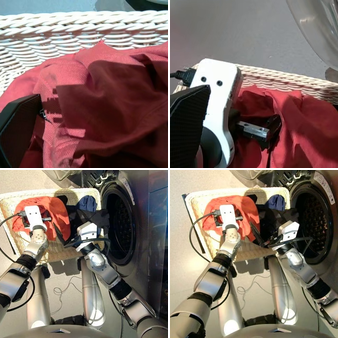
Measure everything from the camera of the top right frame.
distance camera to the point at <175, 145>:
7.9 centimeters
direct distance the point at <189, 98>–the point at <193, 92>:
0.6 centimeters
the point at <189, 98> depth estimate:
9.0 centimeters
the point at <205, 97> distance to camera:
10.4 centimeters
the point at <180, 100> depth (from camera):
8.5 centimeters
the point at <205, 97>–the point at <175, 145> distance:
3.0 centimeters
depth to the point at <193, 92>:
9.5 centimeters
